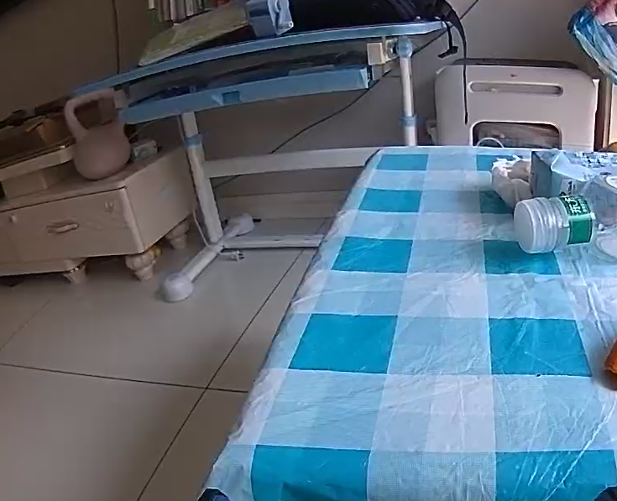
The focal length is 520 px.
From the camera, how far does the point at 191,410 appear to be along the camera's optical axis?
36.46 inches

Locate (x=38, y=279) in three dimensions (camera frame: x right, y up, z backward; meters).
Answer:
(-0.967, -0.056, -1.666)

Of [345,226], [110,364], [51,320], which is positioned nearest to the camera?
[345,226]

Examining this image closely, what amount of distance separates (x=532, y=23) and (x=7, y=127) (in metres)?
1.67

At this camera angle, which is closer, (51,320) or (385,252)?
(385,252)

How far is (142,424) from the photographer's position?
0.92 metres

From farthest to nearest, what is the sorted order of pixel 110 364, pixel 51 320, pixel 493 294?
pixel 51 320, pixel 110 364, pixel 493 294

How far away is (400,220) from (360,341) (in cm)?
17.7

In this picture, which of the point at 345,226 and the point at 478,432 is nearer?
the point at 478,432

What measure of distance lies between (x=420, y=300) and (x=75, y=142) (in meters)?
1.31

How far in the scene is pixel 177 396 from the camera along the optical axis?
0.97 metres

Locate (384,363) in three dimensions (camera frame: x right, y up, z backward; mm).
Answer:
(41, -61, -274)

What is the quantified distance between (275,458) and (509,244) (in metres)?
0.26

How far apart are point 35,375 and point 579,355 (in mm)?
1247

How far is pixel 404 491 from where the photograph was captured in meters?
0.20

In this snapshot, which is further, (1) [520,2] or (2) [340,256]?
(1) [520,2]

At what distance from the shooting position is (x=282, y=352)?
29.9 cm

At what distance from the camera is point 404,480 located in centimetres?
20.1

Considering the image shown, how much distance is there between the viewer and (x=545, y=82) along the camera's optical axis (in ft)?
3.27

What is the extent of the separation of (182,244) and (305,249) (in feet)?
1.33

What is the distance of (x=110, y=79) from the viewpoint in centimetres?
106.8

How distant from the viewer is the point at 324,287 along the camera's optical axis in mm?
360

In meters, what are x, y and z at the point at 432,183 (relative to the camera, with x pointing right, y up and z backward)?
(0.124, 0.071, -0.518)
